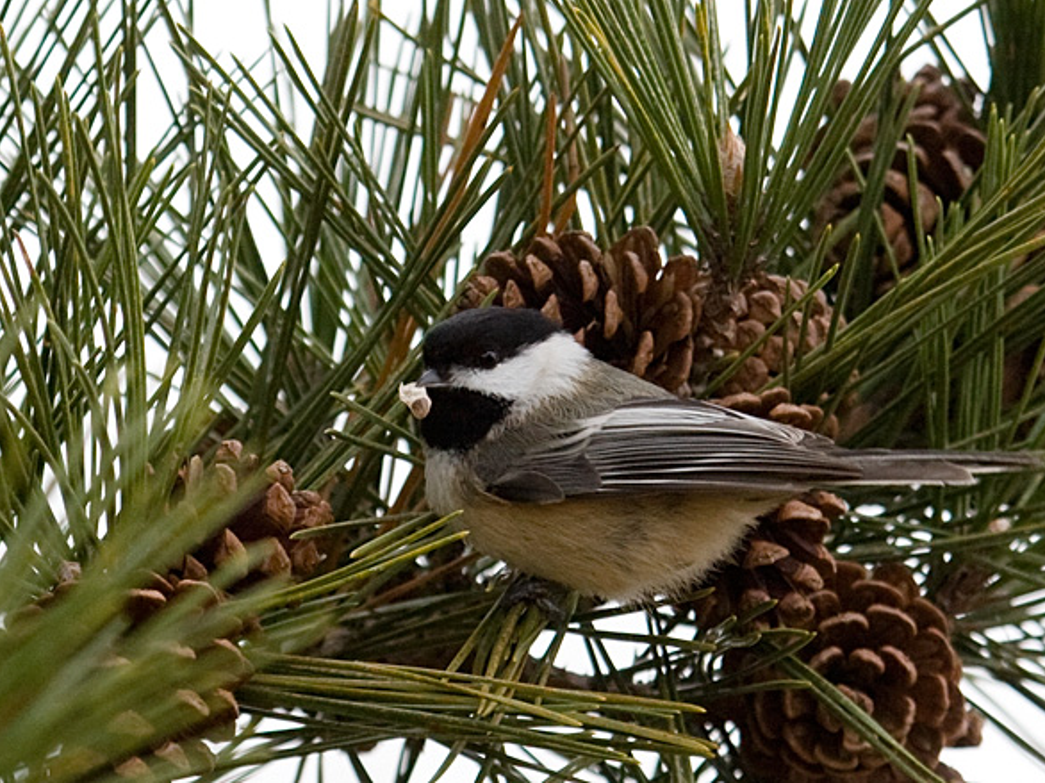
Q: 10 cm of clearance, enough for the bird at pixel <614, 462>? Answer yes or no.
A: Yes.
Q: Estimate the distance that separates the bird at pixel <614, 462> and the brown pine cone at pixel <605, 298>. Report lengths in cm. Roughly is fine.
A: 7
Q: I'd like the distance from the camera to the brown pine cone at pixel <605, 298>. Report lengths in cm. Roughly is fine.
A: 41
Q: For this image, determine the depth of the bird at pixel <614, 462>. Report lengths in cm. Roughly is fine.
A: 47
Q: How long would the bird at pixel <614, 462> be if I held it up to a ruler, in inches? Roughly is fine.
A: 5
